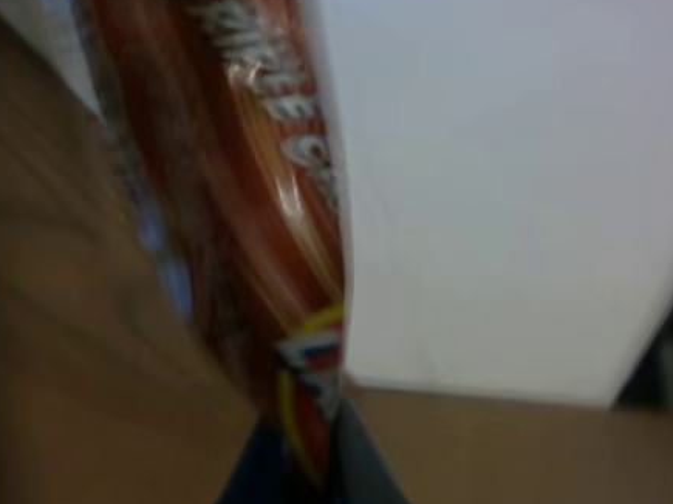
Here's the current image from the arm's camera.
(1) Let me know the depth of the spot at pixel (481, 472). Measure in cm. Tell me briefly.
Solution: 67.4 centimetres or so.
(2) Check which of the spot at pixel (152, 308) and the spot at pixel (338, 452) is farther from the camera. Answer in a sentence.
Solution: The spot at pixel (152, 308) lies farther out.
(3) What's the distance from my viewpoint to the spot at pixel (22, 306), in cm? Tell me briefly.
Solution: Estimated at 26.7 centimetres.
(4) What distance is there between the spot at pixel (481, 472) and the spot at pixel (259, 461), in cm? Tell me briefly.
Solution: Around 68.9 centimetres, point to point.
(5) Which is nearer to us in this shot, the spot at pixel (392, 371) or the spot at pixel (259, 461)? Tell me briefly.
Solution: Going with the spot at pixel (259, 461).
(6) Find the distance between the spot at pixel (604, 59) and the camera. Measure in cm. Tell me briefly.
Solution: Depth: 22.8 centimetres.
